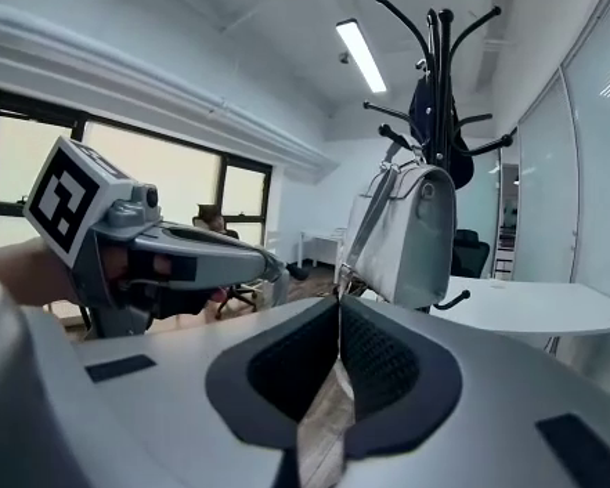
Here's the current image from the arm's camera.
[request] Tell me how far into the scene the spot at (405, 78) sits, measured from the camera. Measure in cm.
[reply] 216.5
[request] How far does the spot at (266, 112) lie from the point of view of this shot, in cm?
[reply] 241.1
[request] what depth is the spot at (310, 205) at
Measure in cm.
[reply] 383.9
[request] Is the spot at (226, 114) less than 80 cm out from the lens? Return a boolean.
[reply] False
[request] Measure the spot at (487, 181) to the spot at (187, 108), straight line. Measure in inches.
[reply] 157.3
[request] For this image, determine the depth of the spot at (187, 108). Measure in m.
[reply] 1.714
